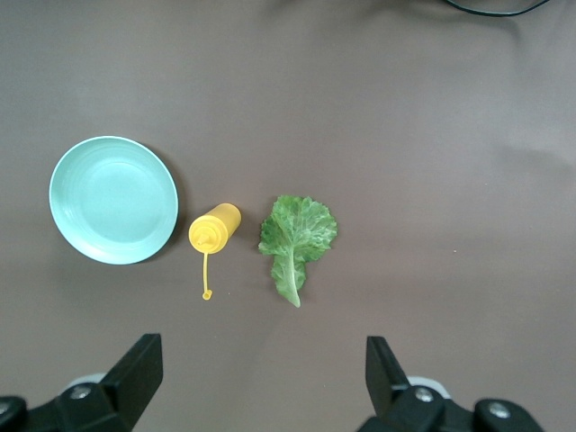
<question>At which pixel can you see the mint-green plate, and how far away, in metres?</question>
<answer>[112, 201], 0.554 metres</answer>
<question>Report the depth difference of the spot at pixel [92, 306] with respect to the yellow squeeze bottle located at [213, 229]. [metres]</question>
<answer>0.180 metres.</answer>
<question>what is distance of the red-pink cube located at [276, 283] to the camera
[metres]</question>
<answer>The camera can't see the red-pink cube from here.</answer>
